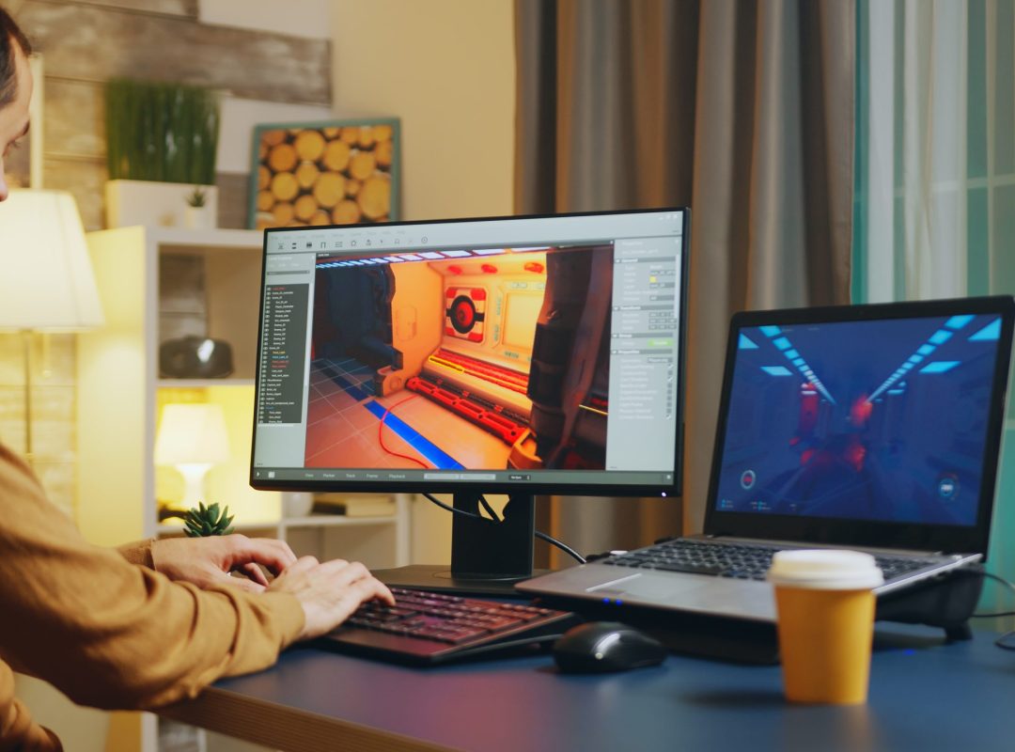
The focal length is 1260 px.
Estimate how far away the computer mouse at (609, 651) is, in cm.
106.3
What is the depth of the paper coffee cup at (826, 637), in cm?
93.2
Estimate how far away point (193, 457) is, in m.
2.994
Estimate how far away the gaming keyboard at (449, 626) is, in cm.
116.1
